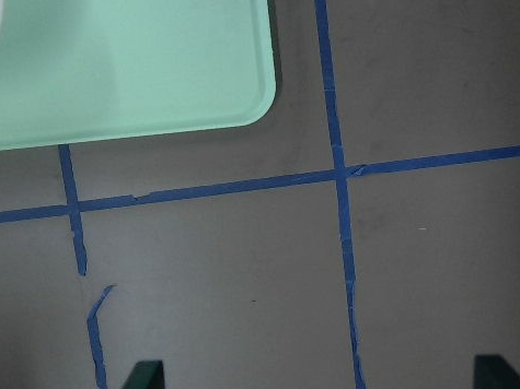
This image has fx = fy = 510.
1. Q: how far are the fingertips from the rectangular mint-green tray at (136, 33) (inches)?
14.4 inches.
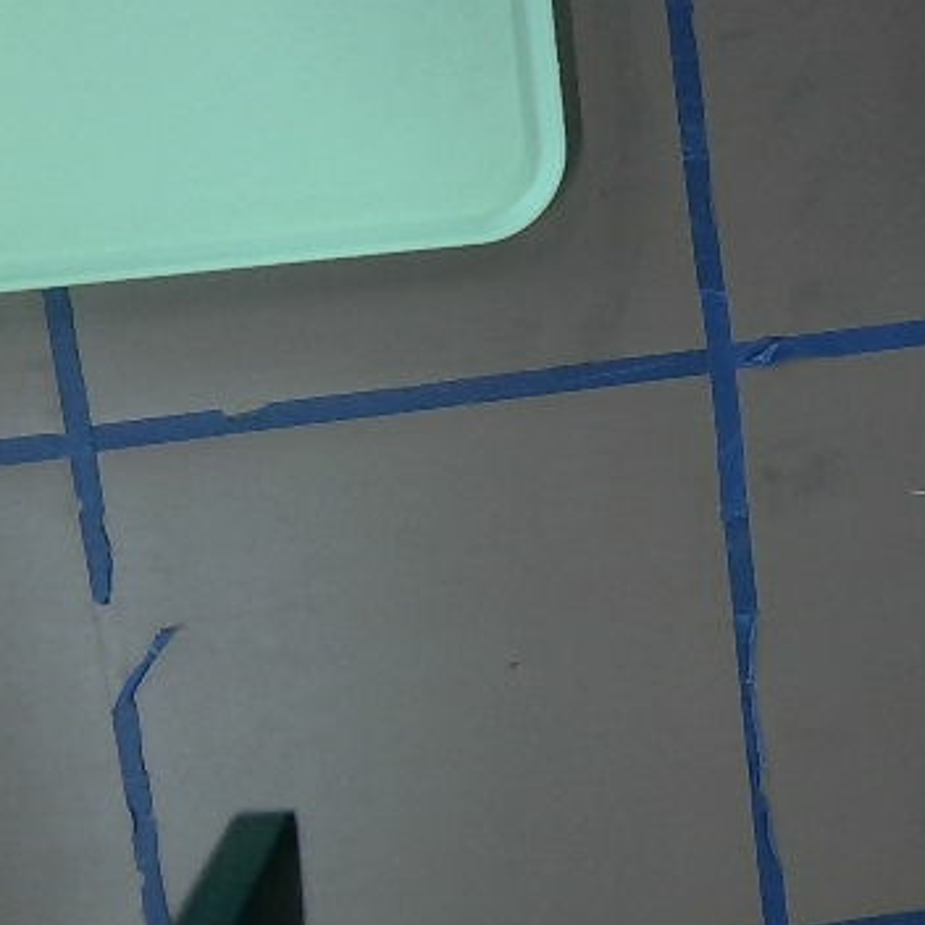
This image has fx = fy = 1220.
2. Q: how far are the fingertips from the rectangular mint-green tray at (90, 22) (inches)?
15.1 inches.
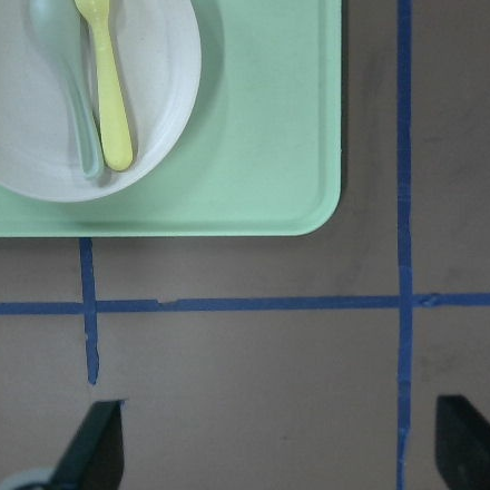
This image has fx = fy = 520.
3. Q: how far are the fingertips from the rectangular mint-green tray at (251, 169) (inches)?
9.7 inches.
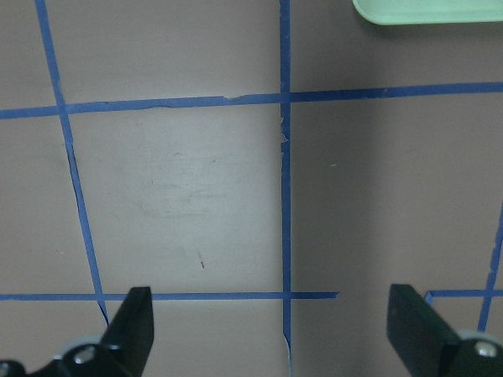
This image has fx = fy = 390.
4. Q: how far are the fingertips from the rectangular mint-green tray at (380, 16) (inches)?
12.7 inches.
